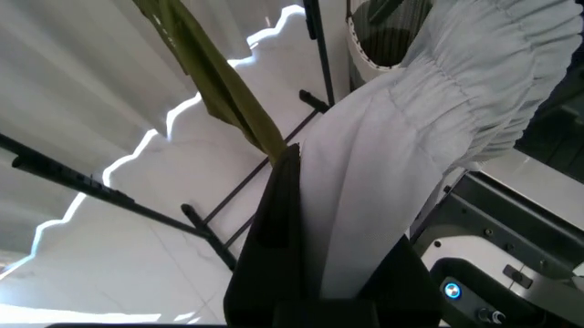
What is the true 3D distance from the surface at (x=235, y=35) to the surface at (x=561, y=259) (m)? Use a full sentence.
The vector from the surface at (x=235, y=35) to the surface at (x=561, y=259) has a length of 1.504 m.
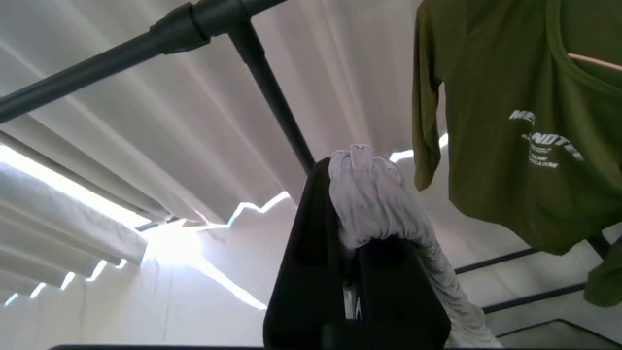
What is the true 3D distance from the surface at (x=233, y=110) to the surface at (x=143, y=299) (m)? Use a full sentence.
The vector from the surface at (x=233, y=110) to the surface at (x=143, y=299) has a length of 1.054 m.
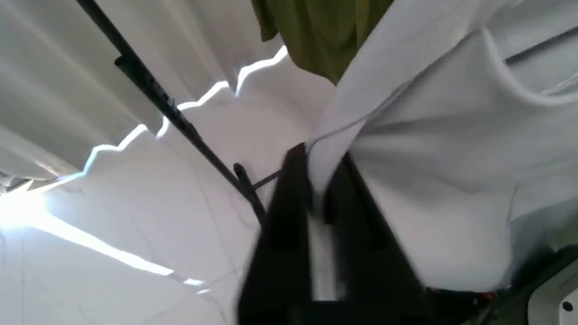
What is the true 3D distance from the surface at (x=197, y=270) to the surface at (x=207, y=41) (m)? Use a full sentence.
The vector from the surface at (x=197, y=270) to the surface at (x=207, y=41) has a length of 0.893 m.
